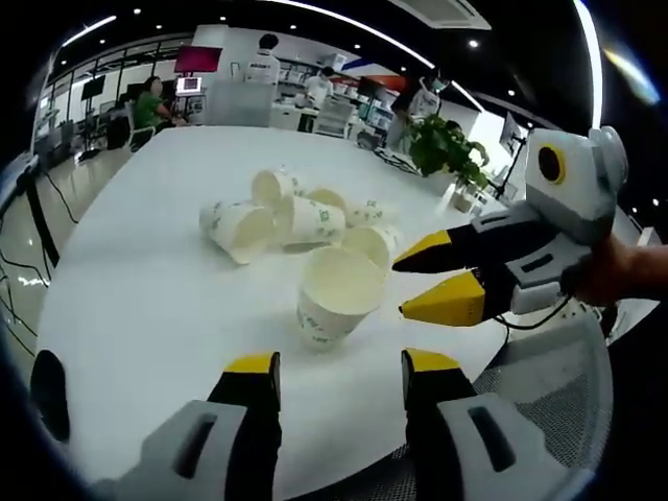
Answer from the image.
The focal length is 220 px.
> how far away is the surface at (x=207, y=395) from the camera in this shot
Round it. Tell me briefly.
Close to 13cm.
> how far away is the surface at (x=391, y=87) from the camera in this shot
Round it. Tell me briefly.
Close to 468cm.
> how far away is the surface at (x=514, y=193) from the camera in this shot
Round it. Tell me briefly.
Close to 372cm.
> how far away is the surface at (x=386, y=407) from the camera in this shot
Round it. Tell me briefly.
Close to 17cm.
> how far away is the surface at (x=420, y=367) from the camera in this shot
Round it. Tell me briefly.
Close to 8cm.
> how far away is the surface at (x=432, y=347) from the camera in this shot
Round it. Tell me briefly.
Close to 24cm.
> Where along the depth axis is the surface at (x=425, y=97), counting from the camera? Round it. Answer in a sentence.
The depth is 136cm.
